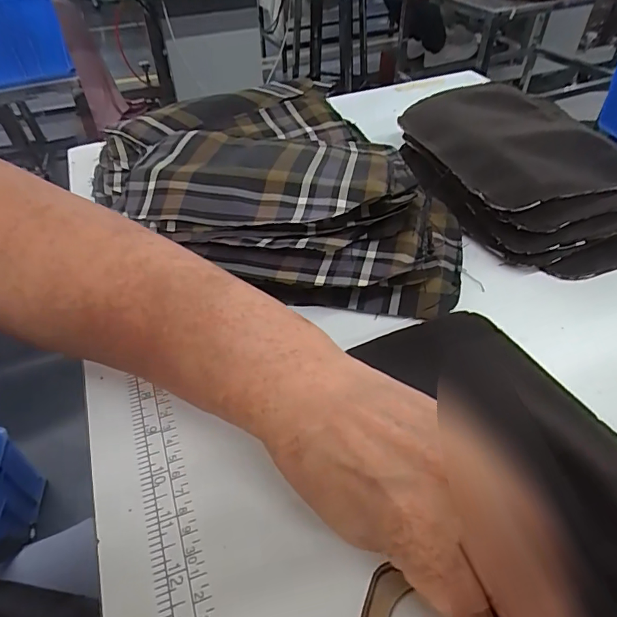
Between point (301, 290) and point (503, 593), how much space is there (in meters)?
0.19

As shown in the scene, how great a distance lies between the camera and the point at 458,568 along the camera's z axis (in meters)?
0.16

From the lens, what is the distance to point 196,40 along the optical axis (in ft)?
5.63

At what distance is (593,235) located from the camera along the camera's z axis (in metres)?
0.33

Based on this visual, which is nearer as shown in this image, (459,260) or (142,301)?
(142,301)

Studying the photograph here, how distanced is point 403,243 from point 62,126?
2438 millimetres

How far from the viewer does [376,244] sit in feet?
1.03

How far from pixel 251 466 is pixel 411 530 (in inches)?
4.16

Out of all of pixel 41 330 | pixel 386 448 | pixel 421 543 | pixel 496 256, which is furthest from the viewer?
pixel 496 256

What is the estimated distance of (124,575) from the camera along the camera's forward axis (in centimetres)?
20.3

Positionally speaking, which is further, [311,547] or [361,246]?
[361,246]

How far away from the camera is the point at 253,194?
1.067 feet

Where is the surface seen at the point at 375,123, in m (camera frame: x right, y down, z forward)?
(0.081, -0.225, 0.563)

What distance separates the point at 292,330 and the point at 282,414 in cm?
3.9

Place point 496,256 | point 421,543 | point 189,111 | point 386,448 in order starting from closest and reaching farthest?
point 421,543 → point 386,448 → point 496,256 → point 189,111

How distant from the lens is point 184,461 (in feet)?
0.79

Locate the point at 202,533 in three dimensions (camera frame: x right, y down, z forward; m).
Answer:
(-0.051, 0.108, 0.214)

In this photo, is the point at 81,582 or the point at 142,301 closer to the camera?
the point at 142,301

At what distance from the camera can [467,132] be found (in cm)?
40.2

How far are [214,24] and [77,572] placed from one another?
5.857ft

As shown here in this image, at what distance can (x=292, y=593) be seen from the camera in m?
0.19

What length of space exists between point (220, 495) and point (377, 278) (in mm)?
159

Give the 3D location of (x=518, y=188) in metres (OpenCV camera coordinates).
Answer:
(0.155, -0.088, 0.342)
